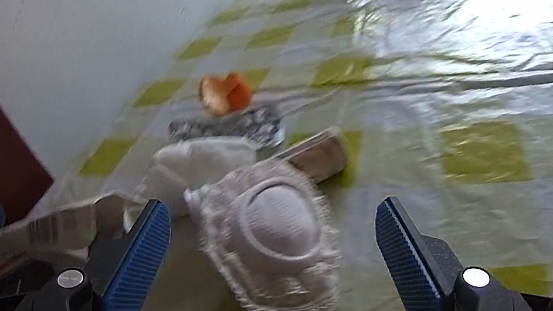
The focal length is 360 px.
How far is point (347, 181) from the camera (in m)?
0.22
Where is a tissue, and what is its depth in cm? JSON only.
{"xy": [193, 166], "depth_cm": 23.4}
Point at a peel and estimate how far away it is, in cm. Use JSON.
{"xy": [225, 93], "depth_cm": 30.3}
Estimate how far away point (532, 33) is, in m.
0.27
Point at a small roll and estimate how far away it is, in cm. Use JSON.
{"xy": [321, 152], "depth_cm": 21.1}
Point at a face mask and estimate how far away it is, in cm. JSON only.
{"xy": [274, 231], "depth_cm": 15.5}
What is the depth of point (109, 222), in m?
0.17
